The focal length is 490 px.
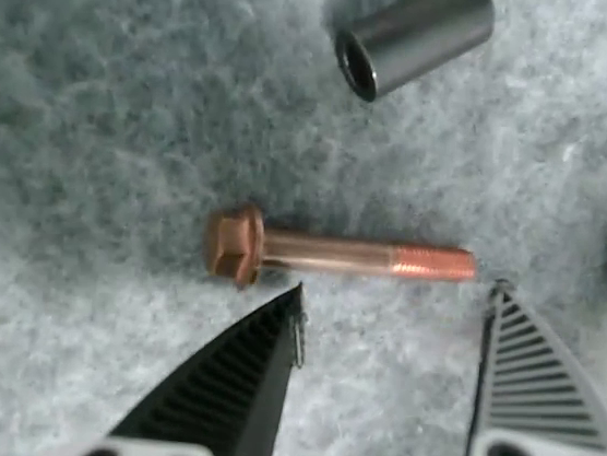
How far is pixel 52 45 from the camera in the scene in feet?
0.338

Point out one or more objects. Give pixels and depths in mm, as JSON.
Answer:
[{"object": "copper bolt", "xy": [340, 258], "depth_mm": 124}, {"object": "dark sleeve", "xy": [416, 32], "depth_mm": 113}, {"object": "grey mat", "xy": [99, 135], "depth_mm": 109}]

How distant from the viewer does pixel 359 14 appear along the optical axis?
122 mm

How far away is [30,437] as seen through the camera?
0.116m

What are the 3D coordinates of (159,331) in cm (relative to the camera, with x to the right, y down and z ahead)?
(-3.5, 2.5, 12.0)

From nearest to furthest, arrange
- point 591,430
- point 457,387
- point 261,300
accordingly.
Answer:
point 591,430
point 261,300
point 457,387

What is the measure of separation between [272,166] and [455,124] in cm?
5.3

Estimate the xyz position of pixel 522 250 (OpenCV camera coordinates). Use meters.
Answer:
(0.067, 0.007, 0.150)

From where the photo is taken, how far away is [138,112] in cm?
11.0

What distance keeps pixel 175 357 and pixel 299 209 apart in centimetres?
4.8

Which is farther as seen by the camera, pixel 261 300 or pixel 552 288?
pixel 552 288

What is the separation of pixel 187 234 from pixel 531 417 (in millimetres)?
81

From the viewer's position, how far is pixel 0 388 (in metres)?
0.112

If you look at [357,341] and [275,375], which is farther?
[357,341]

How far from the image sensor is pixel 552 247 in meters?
0.154

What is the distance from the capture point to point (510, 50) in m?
0.137

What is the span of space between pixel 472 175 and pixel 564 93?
0.127 feet

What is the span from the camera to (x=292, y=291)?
4.90 inches
